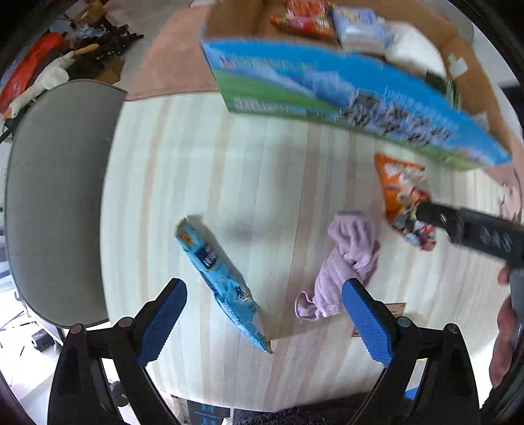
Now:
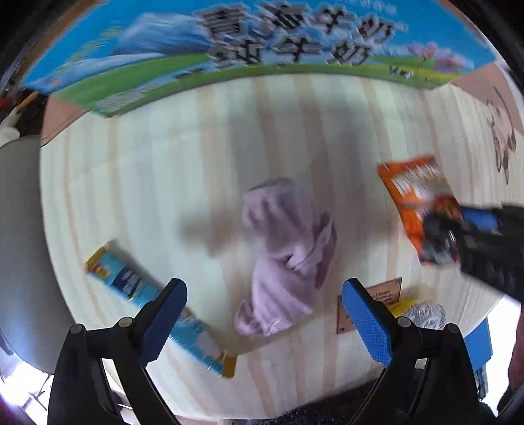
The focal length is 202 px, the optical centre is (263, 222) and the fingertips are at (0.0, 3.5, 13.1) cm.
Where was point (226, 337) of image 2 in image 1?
[273, 320]
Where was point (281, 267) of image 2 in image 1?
[348, 268]
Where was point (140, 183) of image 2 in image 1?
[245, 178]
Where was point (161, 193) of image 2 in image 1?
[262, 192]
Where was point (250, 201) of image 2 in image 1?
[341, 220]
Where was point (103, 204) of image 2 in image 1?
[199, 182]
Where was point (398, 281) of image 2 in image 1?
[403, 305]
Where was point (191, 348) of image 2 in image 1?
[246, 324]
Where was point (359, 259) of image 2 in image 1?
[383, 280]
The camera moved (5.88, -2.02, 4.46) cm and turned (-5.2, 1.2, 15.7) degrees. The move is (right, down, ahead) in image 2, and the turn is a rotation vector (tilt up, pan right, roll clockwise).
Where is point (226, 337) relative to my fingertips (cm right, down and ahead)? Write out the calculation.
Match in image 1: (273, 320)
Lens distortion: too large to triangulate
Estimated depth: about 15.0 cm
Right of the camera: about -3.1 cm
Down from the camera: about 9.9 cm
Offset = (right, down, depth) - fingertips = (-3.1, 9.9, 15.0) - (0.0, 3.5, 13.1) = (-3.1, 6.4, 1.9) cm
Would the fingertips close on that exact spot? no
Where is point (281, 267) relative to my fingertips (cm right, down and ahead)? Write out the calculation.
Match in image 1: (348, 268)
Lens distortion: too large to triangulate
Estimated depth: about 12.3 cm
Right of the camera = (x - centre x) * depth / focal length = (281 - 263) * 12.3 / 202 = 1.1 cm
Down from the camera = (y - centre y) * depth / focal length = (267 - 222) * 12.3 / 202 = 2.7 cm
Offset = (right, down, depth) - fingertips = (1.1, 2.7, 12.3) - (0.0, 3.5, 13.1) = (1.1, -0.8, -0.8) cm
Would the fingertips close on that exact spot? yes
